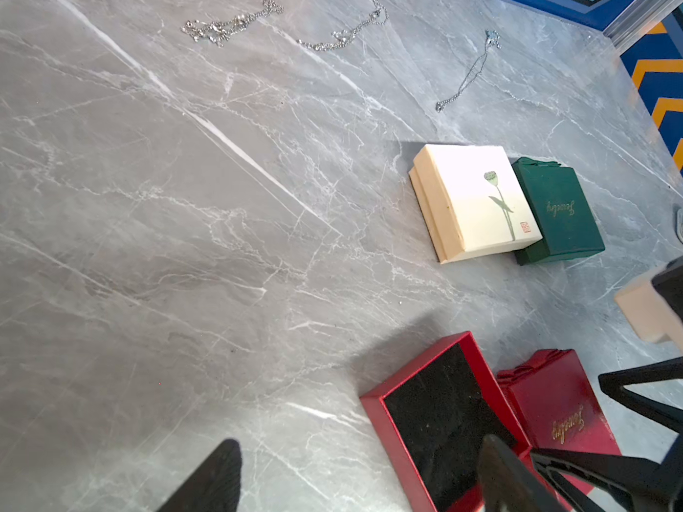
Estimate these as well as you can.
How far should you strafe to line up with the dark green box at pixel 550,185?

177 mm to the right

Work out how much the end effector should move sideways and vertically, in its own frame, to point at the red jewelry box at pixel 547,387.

141 mm to the right, 101 mm down

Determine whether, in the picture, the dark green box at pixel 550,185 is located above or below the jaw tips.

Above

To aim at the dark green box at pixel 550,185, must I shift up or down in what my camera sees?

Up

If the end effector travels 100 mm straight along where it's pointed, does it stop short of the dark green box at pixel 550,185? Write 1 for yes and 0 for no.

1

